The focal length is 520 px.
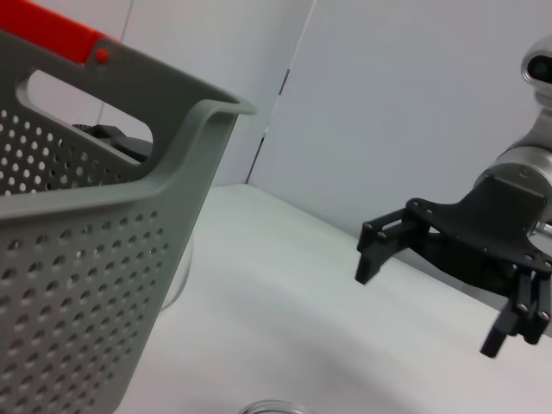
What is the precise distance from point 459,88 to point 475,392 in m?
0.464

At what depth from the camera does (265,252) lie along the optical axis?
2.064 feet

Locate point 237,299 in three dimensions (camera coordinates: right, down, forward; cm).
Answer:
(-3.0, 8.3, 48.7)

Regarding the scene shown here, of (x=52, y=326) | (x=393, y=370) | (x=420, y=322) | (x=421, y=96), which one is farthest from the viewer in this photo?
(x=421, y=96)

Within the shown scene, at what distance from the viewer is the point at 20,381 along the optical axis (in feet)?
0.636

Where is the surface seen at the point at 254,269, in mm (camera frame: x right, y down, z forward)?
(-18, 65, 567)

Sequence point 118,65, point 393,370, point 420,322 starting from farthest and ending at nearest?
point 420,322 > point 393,370 > point 118,65

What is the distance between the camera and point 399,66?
0.810 meters

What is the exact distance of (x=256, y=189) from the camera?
901 millimetres

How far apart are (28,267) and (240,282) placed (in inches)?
14.14

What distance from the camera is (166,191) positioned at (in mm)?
224

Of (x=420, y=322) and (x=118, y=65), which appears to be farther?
(x=420, y=322)

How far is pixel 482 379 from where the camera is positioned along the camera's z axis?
0.522 metres

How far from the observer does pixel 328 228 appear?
0.830 metres

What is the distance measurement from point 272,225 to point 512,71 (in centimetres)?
40.8

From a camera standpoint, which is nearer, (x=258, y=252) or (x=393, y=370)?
(x=393, y=370)

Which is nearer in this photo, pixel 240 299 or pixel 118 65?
pixel 118 65

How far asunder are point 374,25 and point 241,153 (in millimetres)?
285

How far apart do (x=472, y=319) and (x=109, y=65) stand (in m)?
0.556

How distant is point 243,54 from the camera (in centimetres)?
74.7

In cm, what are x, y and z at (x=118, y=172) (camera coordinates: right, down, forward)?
(-9.3, -2.3, 32.4)

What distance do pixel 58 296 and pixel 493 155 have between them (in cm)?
72.2

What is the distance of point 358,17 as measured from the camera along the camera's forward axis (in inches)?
32.39
